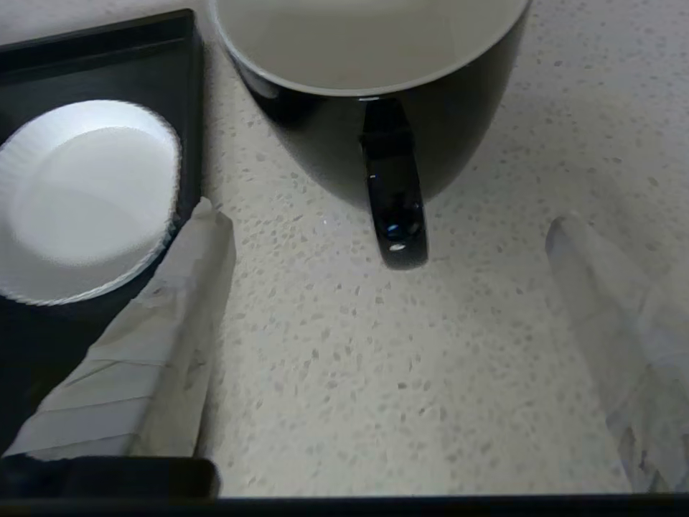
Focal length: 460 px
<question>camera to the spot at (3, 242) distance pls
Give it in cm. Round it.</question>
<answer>I'd say 21 centimeters.</answer>
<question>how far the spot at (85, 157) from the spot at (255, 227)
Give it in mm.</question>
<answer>About 96 millimeters, straight-line.</answer>
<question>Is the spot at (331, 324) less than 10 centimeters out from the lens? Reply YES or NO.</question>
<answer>NO</answer>
